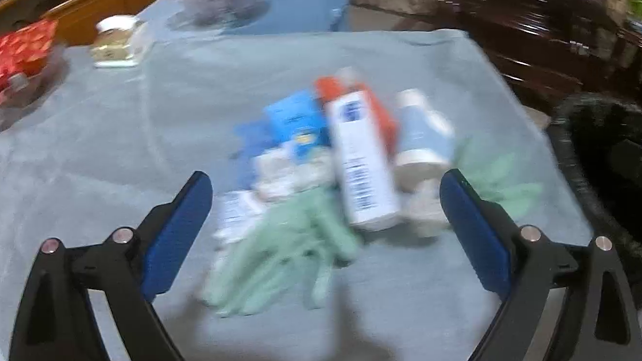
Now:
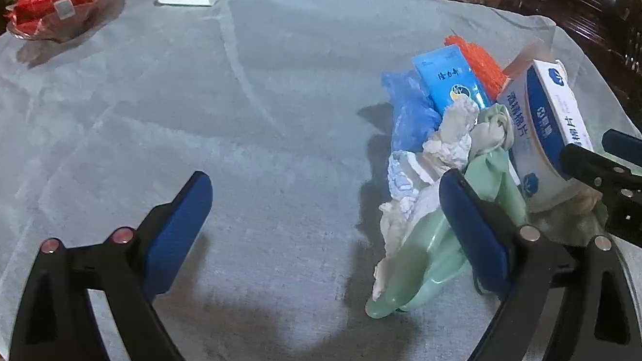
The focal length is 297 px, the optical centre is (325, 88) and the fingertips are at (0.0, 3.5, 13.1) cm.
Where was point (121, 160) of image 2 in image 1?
[66, 206]
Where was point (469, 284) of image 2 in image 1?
[301, 296]
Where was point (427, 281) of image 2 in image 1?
[256, 291]
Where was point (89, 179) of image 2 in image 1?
[45, 221]
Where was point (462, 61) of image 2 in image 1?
[313, 104]
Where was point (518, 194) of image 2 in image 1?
[333, 225]
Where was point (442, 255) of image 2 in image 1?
[259, 272]
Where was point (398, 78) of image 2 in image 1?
[248, 128]
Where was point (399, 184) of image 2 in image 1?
[229, 217]
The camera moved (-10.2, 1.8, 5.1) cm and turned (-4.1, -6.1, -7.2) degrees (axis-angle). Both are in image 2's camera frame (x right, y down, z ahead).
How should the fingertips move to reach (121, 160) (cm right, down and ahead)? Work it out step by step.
Same point in image 1: (66, 206)
Lens distortion: too large to triangulate
Estimated depth ≈ 19.4 cm
Right of the camera ≈ -16.6 cm
Down from the camera ≈ 5.8 cm
From the fingertips = (right, down, depth) − fingertips = (-16.6, 5.8, 19.4) − (0.0, 3.5, 13.1) = (-16.6, 2.3, 6.3) cm
Between the fingers? no
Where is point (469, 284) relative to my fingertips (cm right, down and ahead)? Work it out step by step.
Same point in image 1: (301, 296)
Lens distortion: too large to triangulate
Estimated depth ≈ 13.6 cm
Right of the camera ≈ 8.8 cm
Down from the camera ≈ 11.9 cm
From the fingertips = (right, down, depth) − fingertips = (8.8, 11.9, 13.6) − (0.0, 3.5, 13.1) = (8.8, 8.4, 0.5) cm
Between the fingers? no
